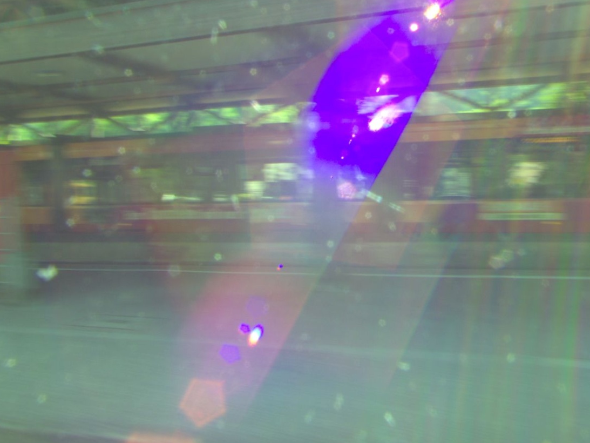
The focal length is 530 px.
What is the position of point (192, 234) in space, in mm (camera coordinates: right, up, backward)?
(-2926, -355, -15446)

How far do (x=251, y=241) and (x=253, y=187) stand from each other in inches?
189

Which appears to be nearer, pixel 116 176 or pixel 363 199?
pixel 363 199

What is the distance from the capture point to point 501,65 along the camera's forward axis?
299 inches

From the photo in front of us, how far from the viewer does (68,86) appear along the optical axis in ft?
29.2

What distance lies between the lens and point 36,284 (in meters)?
8.42

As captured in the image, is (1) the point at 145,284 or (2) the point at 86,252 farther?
(2) the point at 86,252

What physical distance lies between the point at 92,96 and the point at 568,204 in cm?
1139

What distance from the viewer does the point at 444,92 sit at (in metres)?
19.4

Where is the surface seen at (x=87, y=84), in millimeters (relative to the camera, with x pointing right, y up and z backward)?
(-3398, 2168, -8741)

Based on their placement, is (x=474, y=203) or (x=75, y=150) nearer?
(x=474, y=203)

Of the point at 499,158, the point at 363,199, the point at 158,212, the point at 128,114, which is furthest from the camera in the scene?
the point at 128,114

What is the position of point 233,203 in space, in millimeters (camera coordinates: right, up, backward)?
(-1860, 529, -16197)

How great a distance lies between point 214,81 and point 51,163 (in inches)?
473

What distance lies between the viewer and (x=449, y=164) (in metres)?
14.1

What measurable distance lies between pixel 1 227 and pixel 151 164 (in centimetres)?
958

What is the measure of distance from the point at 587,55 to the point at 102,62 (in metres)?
6.61

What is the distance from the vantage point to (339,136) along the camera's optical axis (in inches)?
281

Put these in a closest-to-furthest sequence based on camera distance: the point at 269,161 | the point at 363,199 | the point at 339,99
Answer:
1. the point at 339,99
2. the point at 363,199
3. the point at 269,161

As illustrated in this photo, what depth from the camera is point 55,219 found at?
18.6 metres

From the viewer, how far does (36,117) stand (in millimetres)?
25710

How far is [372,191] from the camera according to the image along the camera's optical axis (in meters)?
14.9

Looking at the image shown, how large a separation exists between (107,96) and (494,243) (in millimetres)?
8690
